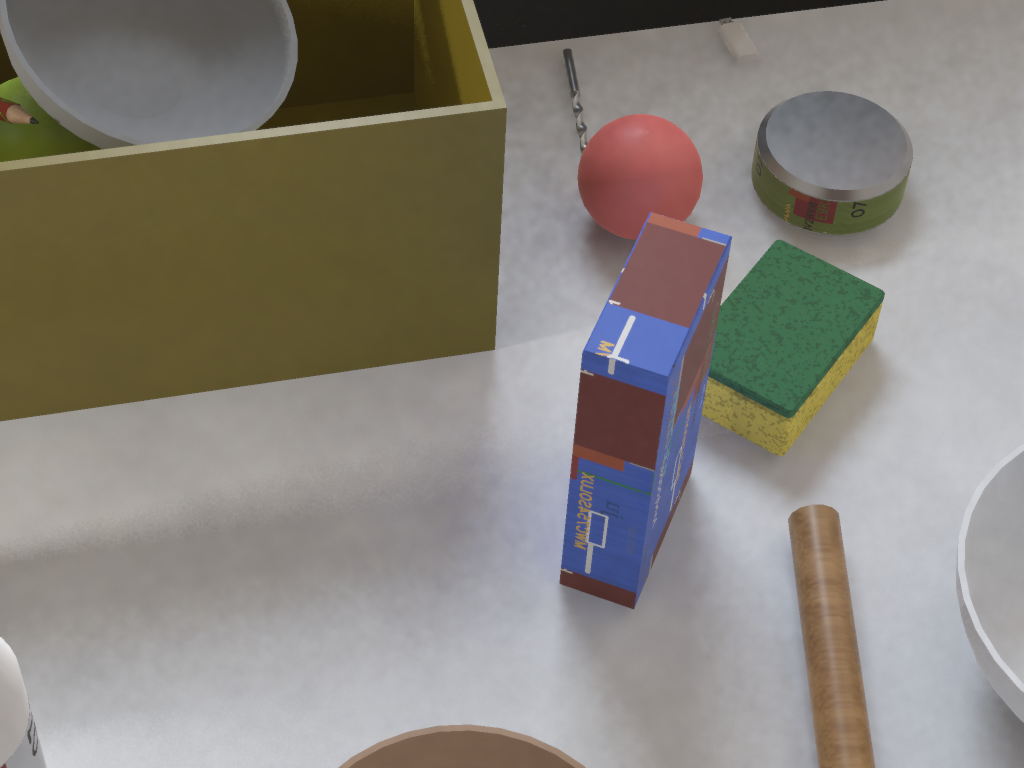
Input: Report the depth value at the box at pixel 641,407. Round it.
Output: about 87 centimeters
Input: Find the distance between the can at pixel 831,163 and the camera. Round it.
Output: about 113 centimeters
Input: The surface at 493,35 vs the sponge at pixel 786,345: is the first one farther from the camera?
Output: yes
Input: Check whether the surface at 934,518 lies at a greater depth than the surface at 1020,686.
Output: yes
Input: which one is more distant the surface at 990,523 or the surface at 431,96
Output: the surface at 431,96
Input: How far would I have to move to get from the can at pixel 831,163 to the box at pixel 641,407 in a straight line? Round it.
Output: about 31 centimeters
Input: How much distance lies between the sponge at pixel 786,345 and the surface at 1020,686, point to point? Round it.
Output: about 23 centimeters
